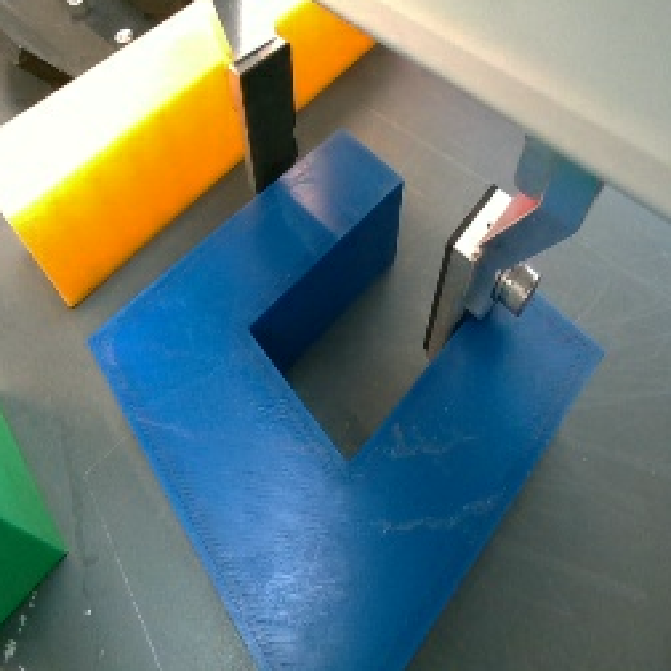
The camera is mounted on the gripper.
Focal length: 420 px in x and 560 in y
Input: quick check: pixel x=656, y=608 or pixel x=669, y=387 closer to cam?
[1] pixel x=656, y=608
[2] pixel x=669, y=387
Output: 1
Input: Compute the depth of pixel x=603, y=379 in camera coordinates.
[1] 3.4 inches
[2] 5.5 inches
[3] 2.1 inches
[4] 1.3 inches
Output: 2
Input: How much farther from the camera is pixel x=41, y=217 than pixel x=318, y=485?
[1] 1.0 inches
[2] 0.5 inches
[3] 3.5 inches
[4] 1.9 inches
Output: 1
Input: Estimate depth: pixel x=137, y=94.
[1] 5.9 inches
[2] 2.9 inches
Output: 1
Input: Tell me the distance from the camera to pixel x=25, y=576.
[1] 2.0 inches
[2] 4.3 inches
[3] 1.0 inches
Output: 2
